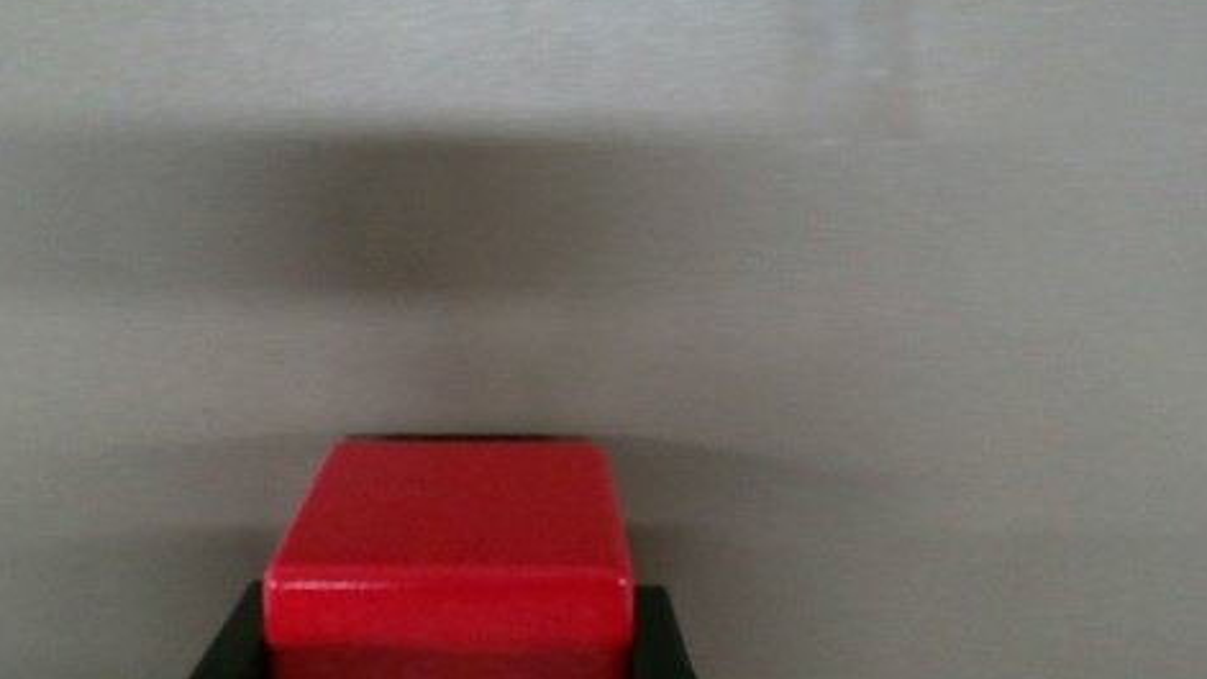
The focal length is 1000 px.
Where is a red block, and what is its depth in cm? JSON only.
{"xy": [449, 585], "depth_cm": 13.3}
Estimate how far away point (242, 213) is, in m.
0.172
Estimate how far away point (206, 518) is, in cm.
18.2
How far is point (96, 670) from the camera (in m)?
0.188
